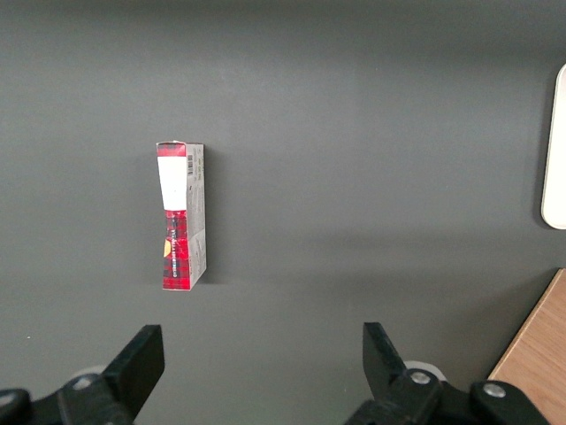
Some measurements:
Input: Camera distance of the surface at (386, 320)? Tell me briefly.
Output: The camera depth at the surface at (386, 320) is 598 mm.
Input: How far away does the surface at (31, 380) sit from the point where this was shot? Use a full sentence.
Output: The distance from the camera to the surface at (31, 380) is 618 mm.
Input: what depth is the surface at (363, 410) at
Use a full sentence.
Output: Along the camera's viewing axis, the surface at (363, 410) is 81 mm out.
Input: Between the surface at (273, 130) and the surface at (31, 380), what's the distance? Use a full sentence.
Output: Going straight from the surface at (273, 130) to the surface at (31, 380) covers 621 mm.
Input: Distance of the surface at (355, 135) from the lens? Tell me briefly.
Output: The camera depth at the surface at (355, 135) is 532 mm.
